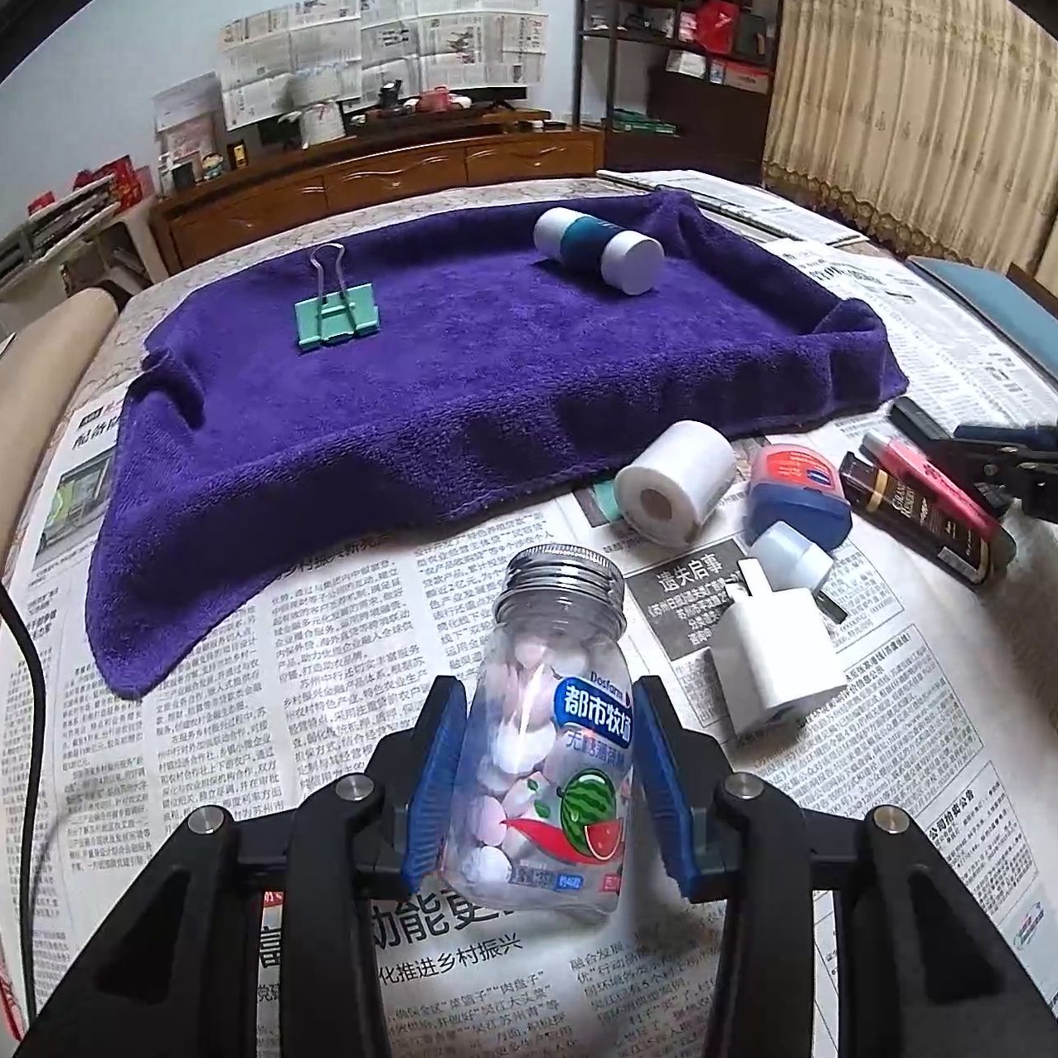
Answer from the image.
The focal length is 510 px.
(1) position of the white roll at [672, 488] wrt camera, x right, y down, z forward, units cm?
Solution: (3.6, -2.1, 14.1)
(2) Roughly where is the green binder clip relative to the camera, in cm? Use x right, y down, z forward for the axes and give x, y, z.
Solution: (-11.2, -12.4, 22.1)
